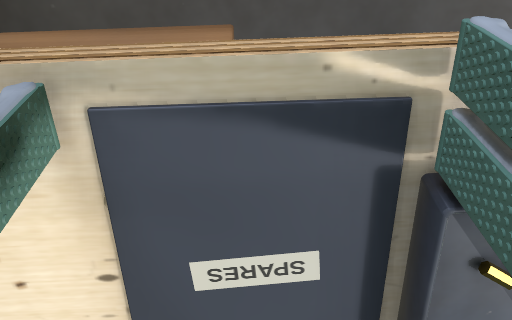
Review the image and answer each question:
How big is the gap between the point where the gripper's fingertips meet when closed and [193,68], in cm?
2.9

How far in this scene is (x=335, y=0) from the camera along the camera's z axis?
916 mm

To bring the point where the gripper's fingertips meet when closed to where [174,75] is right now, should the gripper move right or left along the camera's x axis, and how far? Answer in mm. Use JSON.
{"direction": "left", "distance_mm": 29}

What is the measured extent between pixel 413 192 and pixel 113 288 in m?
0.147

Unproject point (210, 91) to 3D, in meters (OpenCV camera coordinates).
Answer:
(-0.017, -0.026, 0.188)

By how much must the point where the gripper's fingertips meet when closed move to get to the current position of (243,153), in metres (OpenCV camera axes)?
(-0.003, 0.013, 0.023)

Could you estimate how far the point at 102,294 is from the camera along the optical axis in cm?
23.9

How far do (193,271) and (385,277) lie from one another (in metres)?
0.091

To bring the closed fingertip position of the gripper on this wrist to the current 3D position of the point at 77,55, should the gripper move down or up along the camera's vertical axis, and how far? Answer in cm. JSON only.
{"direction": "up", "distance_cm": 2.3}

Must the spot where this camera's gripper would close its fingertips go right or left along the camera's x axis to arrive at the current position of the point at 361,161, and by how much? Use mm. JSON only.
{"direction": "right", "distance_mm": 45}

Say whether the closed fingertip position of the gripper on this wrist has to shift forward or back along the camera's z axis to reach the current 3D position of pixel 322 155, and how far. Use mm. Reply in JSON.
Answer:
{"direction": "forward", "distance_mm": 25}

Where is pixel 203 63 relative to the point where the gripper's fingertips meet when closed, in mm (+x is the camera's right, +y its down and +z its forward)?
(-18, -20, 7)

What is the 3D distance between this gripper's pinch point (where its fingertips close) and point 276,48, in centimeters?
2.9

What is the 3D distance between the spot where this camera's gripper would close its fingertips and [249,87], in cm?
1.7

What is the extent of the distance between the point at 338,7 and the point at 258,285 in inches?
30.92

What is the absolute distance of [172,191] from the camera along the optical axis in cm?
20.6

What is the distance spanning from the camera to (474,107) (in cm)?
16.1

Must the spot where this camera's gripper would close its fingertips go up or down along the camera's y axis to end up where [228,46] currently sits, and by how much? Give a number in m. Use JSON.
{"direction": "up", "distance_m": 0.028}

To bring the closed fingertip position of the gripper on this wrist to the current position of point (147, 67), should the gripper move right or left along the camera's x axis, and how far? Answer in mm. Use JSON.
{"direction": "left", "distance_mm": 39}

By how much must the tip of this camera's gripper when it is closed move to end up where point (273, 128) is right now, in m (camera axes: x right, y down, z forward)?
(0.009, 0.003, 0.018)
